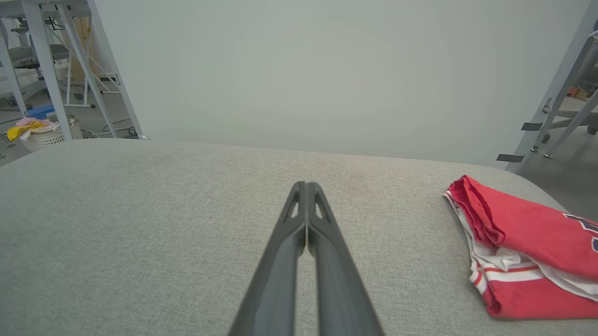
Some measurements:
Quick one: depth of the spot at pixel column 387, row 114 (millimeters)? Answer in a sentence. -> Along the camera's viewing axis, the spot at pixel column 387, row 114 is 616 millimeters out.
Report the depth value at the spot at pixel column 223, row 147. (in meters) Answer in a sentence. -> From where the picture was taken, the spot at pixel column 223, row 147 is about 0.496 meters away.
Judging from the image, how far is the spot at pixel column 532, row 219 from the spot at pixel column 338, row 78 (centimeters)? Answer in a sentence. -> The distance of the spot at pixel column 532, row 219 from the spot at pixel column 338, row 78 is about 47.9 centimeters.
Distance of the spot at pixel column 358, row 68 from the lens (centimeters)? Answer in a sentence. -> The spot at pixel column 358, row 68 appears at a camera distance of 57.0 centimeters.
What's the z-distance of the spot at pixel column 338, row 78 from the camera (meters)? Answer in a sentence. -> Relative to the camera, the spot at pixel column 338, row 78 sits at a depth of 0.592 meters.
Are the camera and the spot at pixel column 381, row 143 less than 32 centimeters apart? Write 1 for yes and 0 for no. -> 0
